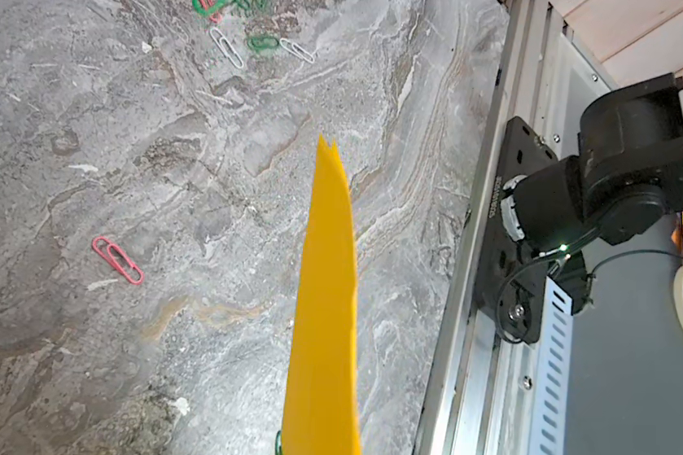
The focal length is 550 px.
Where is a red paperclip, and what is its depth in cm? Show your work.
Location: (104, 246)
Endpoints: (95, 238), (142, 280)
Size in the image = √((142 − 95)² + (280 − 238)²) = 63 px
Real size ≈ 2.8 cm
Distance from the camera = focal length × real size / size in the image = 550 × 2.8 / 63 = 24.4 cm
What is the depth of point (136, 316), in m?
0.26
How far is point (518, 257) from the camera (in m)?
0.44
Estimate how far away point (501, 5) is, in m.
0.57
